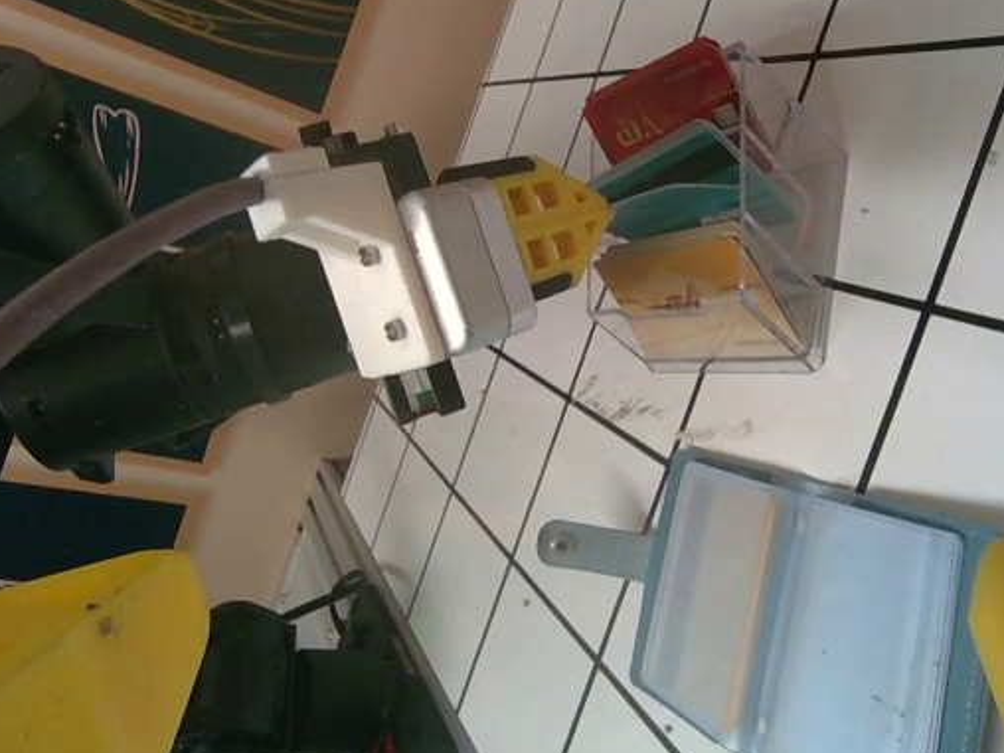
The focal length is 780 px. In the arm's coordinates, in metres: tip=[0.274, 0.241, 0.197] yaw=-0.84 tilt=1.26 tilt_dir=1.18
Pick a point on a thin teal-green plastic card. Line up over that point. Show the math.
Thin teal-green plastic card: pixel (669, 176)
Going straight down, the gripper lands: right of the picture
Offset right in the picture ~ -0.097 m
Offset up in the picture ~ 0.196 m
Picture right, in the arm's axes = (cos(yaw), sin(yaw)) = (cos(-0.84), sin(-0.84)) = (0.667, -0.745)
Picture up, in the arm's axes = (-sin(yaw), cos(yaw)) = (0.745, 0.667)
Move = offset right * picture right + offset up * picture up = -0.097 * (0.667, -0.745) + 0.196 * (0.745, 0.667) = (0.081, 0.203) m
Target = tip + move = (0.274, 0.241) + (0.081, 0.203) = (0.355, 0.444) m
Length of the move = sqrt(0.081**2 + 0.203**2) = 0.219 m
Already lined up (within 0.02 m)? 0.219 >= 0.02, so no
